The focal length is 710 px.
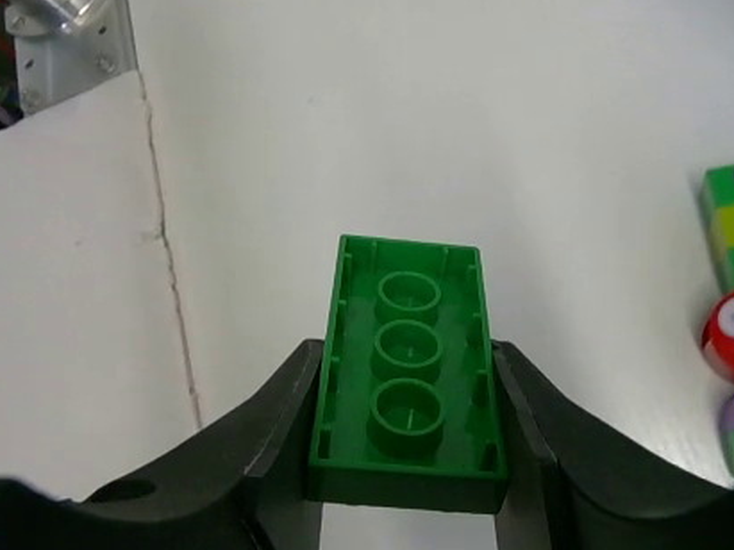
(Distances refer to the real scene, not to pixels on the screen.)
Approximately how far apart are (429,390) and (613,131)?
0.922 feet

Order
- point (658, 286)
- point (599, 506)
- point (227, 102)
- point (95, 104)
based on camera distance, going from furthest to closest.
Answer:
1. point (95, 104)
2. point (227, 102)
3. point (658, 286)
4. point (599, 506)

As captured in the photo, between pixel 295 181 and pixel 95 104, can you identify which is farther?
pixel 95 104

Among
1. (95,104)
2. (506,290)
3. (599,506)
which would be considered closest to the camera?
(599,506)

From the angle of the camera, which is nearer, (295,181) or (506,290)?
(506,290)

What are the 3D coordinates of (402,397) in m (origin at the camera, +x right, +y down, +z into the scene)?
(0.006, 0.021, 0.122)

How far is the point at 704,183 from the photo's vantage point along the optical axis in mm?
312

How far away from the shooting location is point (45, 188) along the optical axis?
18.46 inches

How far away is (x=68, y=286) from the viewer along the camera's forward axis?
1.444 feet

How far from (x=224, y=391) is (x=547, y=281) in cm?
18.3

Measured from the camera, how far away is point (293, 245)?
1.316ft

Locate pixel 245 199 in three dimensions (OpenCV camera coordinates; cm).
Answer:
(-7.1, -4.5, 42.1)

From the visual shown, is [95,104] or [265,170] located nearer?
[265,170]

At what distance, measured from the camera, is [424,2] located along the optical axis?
0.419m

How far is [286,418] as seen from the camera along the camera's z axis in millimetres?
103

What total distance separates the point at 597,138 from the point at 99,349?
0.305 m

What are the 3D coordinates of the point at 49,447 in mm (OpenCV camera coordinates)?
(-179, 98, 412)

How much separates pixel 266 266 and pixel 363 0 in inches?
6.97

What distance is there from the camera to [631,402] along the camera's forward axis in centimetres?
31.9

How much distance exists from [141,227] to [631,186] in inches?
11.20

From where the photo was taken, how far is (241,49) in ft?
1.490

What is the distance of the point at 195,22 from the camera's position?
0.474m

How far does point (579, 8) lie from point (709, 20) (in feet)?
0.230
